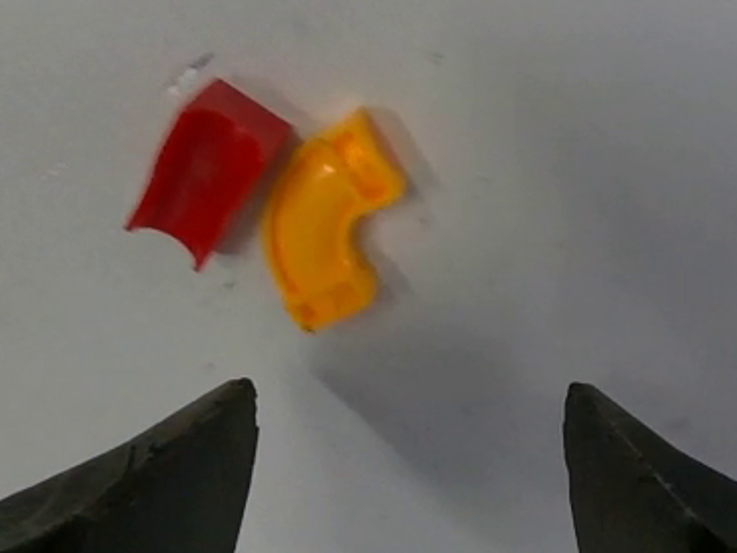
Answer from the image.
Prompt: Can you measure the orange curved lego at <342, 176> to the red curved lego at <222, 144>? I need it in centimeters.
Response: Roughly 2.1 centimetres.

Prompt: What's the red curved lego at <222, 144>'s width? I need it in centimeters.
Response: Roughly 1.6 centimetres.

Prompt: what depth is the orange curved lego at <342, 176> at
I need it in centimeters.
Response: Roughly 13.8 centimetres.

